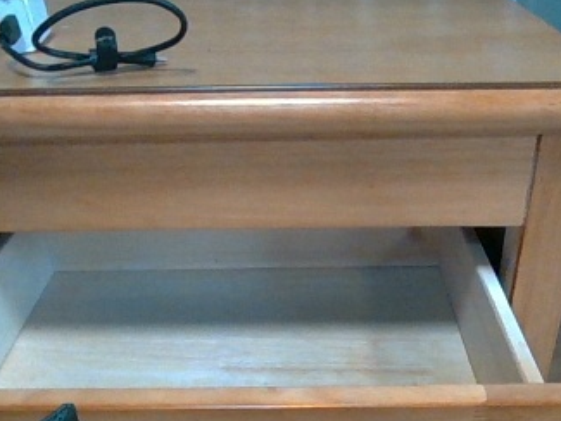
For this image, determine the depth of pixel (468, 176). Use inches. 16 in
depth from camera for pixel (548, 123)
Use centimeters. 38 cm
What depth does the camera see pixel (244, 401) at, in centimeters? 29 cm
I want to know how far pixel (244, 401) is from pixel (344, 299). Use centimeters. 26 cm
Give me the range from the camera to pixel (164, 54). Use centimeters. 46 cm
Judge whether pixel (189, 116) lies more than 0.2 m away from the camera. yep
